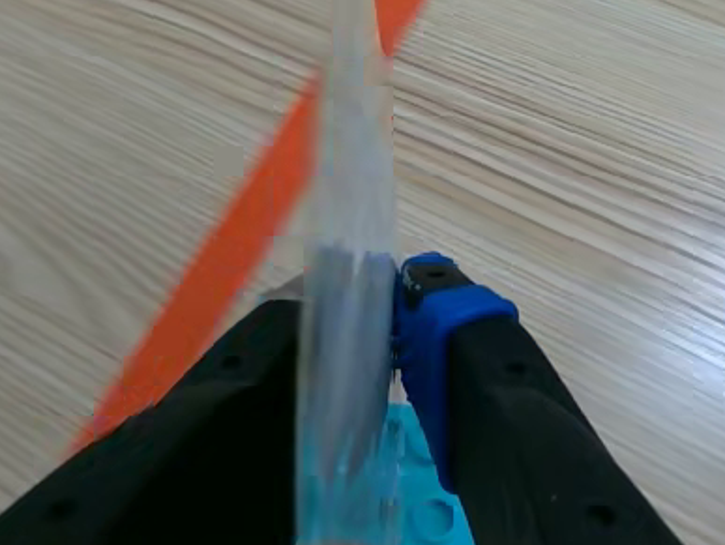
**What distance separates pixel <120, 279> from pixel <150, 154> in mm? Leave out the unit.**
42

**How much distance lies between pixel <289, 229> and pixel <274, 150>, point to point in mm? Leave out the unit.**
28

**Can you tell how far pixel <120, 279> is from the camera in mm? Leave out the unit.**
236

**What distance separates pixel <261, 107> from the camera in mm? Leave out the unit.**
242

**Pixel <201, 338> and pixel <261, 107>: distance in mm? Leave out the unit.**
76

